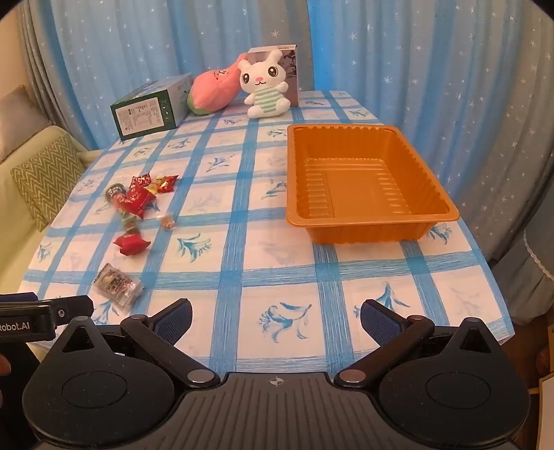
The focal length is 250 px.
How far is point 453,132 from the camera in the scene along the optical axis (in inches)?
31.85

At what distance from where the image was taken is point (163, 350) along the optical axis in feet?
0.216

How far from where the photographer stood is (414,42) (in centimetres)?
57.8

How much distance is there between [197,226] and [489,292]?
1.430 ft

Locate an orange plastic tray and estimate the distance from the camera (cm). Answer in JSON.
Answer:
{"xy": [367, 187], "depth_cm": 41.6}

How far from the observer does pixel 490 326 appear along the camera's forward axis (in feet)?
0.738

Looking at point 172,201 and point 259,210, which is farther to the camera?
point 172,201

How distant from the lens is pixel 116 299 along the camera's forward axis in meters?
0.283

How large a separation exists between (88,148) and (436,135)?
6.200 ft

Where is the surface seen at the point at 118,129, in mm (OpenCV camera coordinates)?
(-498, -349, 656)

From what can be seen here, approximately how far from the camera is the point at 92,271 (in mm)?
339

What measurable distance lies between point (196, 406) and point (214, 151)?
0.561 metres

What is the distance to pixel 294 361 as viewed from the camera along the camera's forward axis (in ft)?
0.789

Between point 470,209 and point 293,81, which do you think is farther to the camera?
point 470,209

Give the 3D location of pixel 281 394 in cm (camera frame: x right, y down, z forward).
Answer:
(0.1, 3.5, 5.1)

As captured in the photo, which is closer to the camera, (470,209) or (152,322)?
(152,322)

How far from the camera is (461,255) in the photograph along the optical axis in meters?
0.301

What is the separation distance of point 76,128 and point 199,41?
3.284 ft
